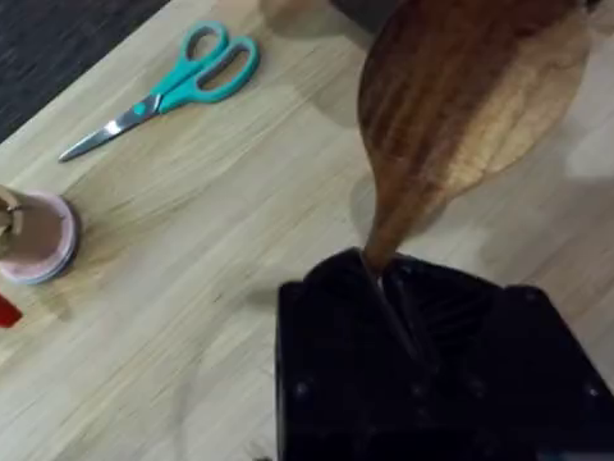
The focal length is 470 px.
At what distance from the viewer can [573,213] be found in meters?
0.370

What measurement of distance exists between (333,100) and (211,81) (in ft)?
0.377

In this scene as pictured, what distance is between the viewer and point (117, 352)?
370 mm

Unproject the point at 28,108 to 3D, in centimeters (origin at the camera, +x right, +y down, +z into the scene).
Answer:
(-92.2, -40.6, 147.8)

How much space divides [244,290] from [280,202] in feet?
0.258

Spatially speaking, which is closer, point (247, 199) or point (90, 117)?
point (247, 199)

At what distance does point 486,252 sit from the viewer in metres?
0.368

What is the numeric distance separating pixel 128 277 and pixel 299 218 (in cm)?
15.4

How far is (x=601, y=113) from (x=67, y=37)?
5.440ft

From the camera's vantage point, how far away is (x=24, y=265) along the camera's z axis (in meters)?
0.379

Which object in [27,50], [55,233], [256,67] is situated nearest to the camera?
[55,233]

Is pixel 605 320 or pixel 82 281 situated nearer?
pixel 605 320

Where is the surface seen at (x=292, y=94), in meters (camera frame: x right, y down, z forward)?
(-0.014, -0.122, 0.418)

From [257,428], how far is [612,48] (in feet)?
1.359

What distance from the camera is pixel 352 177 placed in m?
0.393

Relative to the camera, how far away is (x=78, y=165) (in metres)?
0.419

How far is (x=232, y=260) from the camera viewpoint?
0.382m

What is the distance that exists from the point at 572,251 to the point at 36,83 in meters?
1.665

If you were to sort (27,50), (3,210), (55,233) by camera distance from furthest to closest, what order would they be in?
(27,50), (55,233), (3,210)

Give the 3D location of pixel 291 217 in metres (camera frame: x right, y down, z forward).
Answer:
(-0.014, -0.011, 0.388)

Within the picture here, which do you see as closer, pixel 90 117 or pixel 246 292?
pixel 246 292

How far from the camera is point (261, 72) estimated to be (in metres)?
0.427

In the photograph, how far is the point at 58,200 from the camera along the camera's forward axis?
39.4 centimetres
